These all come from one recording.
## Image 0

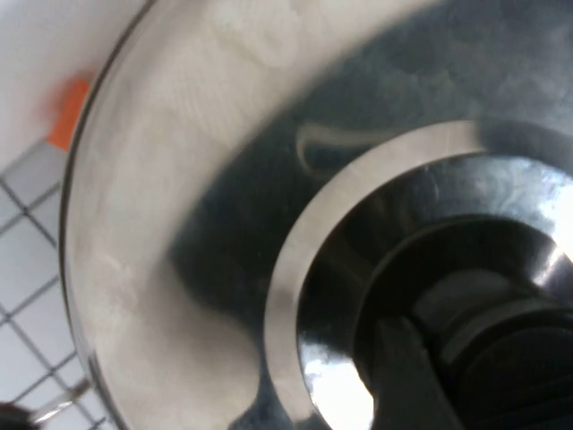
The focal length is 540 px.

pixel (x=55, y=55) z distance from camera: 23.9cm.
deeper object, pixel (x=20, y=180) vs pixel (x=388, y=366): Pixel (x=20, y=180).
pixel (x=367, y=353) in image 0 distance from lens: 12.9cm.
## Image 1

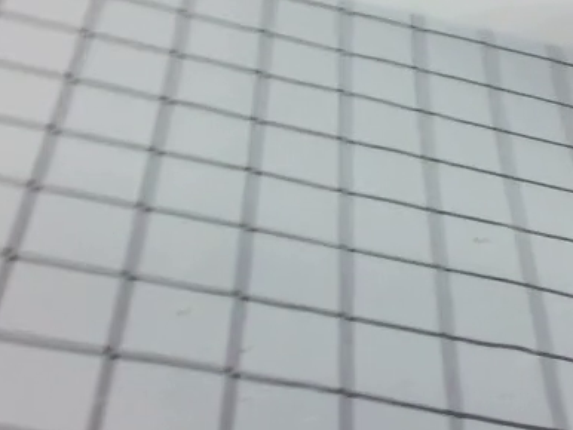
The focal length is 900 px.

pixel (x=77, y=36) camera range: 45.4cm.
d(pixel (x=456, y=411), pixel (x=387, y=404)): 2.9cm.
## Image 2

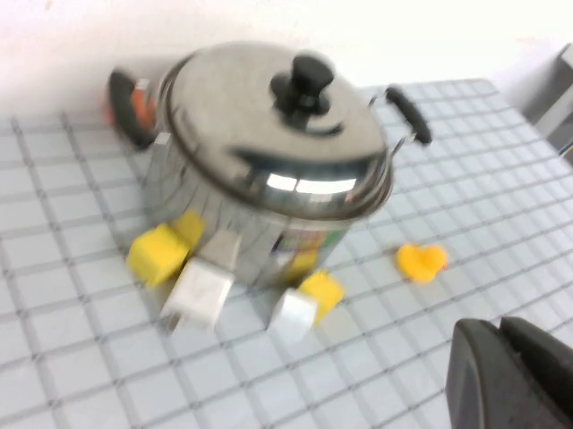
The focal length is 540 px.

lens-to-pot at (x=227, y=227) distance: 41.7cm.
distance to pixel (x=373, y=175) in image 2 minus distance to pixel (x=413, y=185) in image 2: -25.0cm.
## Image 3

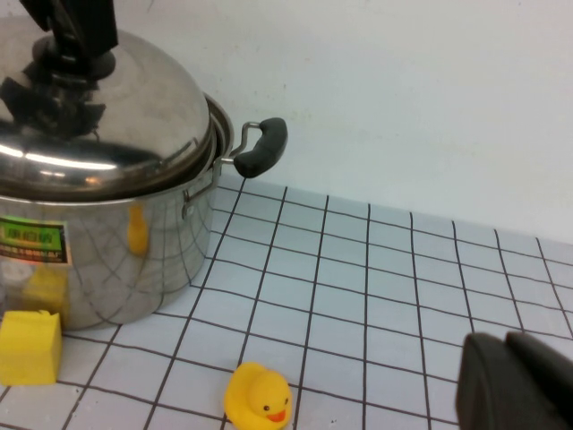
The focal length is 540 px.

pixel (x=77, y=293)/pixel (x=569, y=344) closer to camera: Pixel (x=77, y=293).
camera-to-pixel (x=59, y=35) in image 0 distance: 23.5cm.
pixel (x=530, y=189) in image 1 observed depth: 47.1cm.
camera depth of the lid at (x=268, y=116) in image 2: 41.6cm.
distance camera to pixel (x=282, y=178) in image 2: 39.0cm.
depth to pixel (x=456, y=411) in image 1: 36.4cm.
